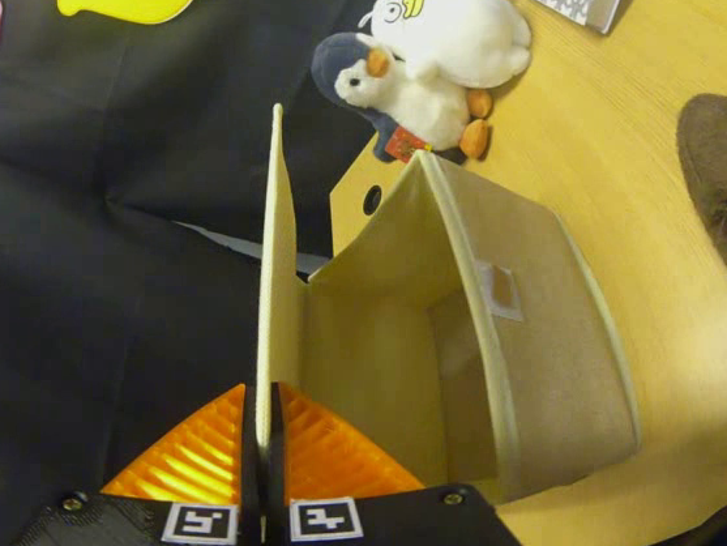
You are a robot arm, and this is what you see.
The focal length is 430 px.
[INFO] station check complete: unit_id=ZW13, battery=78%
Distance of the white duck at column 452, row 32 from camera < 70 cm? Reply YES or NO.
YES
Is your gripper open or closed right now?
My gripper is closed, pinching a thin beige panel.
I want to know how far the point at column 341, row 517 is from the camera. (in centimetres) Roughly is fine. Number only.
7
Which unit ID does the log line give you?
The unit ID in the log line is ZW13.
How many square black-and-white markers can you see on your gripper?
There are two square markers on my gripper.
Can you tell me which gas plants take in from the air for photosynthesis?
Plants take in carbon dioxide for photosynthesis.
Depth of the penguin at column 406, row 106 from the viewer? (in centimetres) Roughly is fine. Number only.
45
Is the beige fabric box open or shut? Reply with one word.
Open
